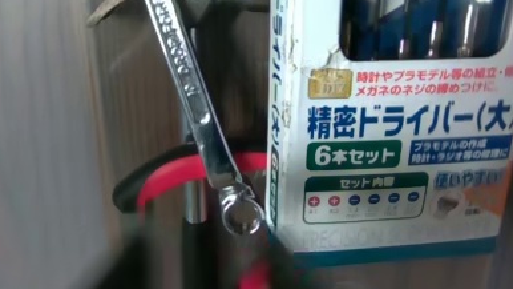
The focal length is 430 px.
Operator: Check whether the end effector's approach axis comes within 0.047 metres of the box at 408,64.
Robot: No.
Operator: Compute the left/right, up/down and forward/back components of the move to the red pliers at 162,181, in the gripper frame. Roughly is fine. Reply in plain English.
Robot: Using the gripper's own axes, the move from the fingertips to the red pliers at 162,181 is 2 centimetres left, 2 centimetres down and 6 centimetres forward.
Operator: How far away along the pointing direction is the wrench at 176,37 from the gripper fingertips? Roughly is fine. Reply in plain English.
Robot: To be level with the wrench at 176,37, the gripper must still advance 6 centimetres.
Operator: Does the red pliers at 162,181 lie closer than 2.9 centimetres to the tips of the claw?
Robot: No.
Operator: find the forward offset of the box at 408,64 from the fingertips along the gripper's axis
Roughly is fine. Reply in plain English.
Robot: Along the tool axis, the box at 408,64 sits beyond the tool tip by 4 centimetres.
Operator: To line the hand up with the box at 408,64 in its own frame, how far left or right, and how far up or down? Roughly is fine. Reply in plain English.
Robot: The sideways and vertical offset from the gripper's axis to the box at 408,64 is 6 centimetres right and 3 centimetres up.
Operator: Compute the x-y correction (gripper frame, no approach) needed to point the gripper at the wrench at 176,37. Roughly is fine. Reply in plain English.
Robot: To line the gripper up with the wrench at 176,37 in its own frame, it should move 1 centimetre left and 3 centimetres up.
